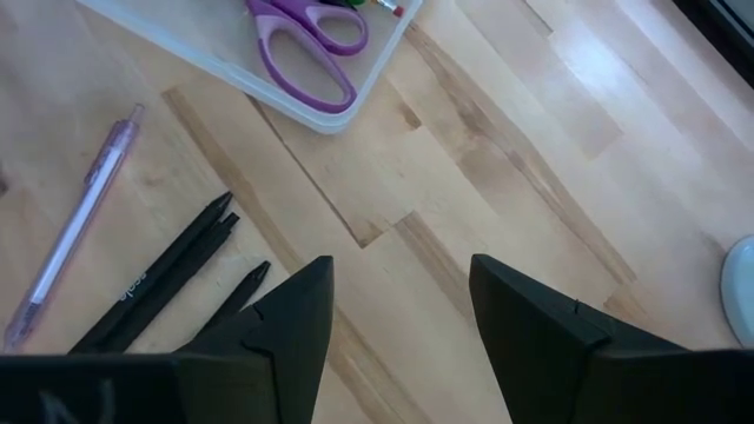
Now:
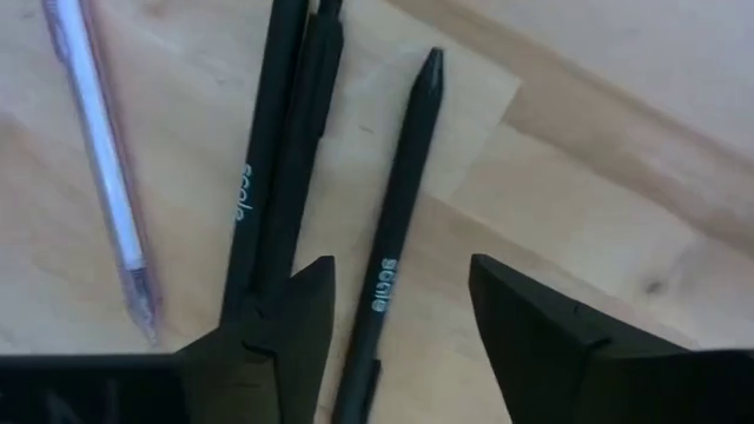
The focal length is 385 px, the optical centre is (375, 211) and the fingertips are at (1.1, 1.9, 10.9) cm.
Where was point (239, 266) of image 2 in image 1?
[100, 328]
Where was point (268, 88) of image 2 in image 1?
[180, 241]
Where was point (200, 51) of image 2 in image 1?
[158, 209]
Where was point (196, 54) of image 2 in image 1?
[155, 210]
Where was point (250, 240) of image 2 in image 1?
[117, 315]
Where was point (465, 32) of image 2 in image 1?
[285, 258]
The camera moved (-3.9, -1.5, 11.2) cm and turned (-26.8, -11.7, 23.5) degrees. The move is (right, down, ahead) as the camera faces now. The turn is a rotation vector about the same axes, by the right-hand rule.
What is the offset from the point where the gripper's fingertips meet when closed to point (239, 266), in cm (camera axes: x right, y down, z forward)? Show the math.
Same point in image 1: (100, 328)
Lens distortion: small
Corrected for the turn = (100, 328) rotated by (26.8, 11.7, -23.5) degrees = (242, 215)
Disparity in y = 215 − 266 = -51 px
Pixels from centre = 215 − 211 = 4 px
Depth = (focal length × move down − pixels from centre × move ahead) ÷ disparity = (385 × (-1.5) − 4 × 11.2) ÷ (-51) = (-577.5 − 44.8) ÷ (-51) = -622.3 ÷ (-51) = 12.2 cm
Right of the camera = (x − centre x) × depth ÷ focal length = (239 − 375) × 12.2 ÷ 385 = -4.3 cm
Down from the camera = (y − centre y) × depth ÷ focal length = (266 − 211) × 12.2 ÷ 385 = 1.7 cm
From the fingertips = (right, down, depth) − fingertips = (-4.3, 1.7, 12.2) − (1.1, 1.9, 10.9) = (-5.4, -0.2, 1.3) cm
If I closed now, would that point be between the fingertips? no
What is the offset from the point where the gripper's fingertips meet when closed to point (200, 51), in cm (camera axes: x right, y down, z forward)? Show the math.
Same point in image 1: (158, 209)
Lens distortion: too large to triangulate
Depth ≈ 11.3 cm
Right of the camera = (x − centre x) × depth ÷ focal length = (200 − 375) × 11.3 ÷ 385 = -5.1 cm
Down from the camera = (y − centre y) × depth ÷ focal length = (51 − 211) × 11.3 ÷ 385 = -4.7 cm
From the fingertips = (right, down, depth) − fingertips = (-5.1, -4.7, 11.3) − (1.1, 1.9, 10.9) = (-6.2, -6.6, 0.4) cm
If I closed now, would that point be between the fingertips? no
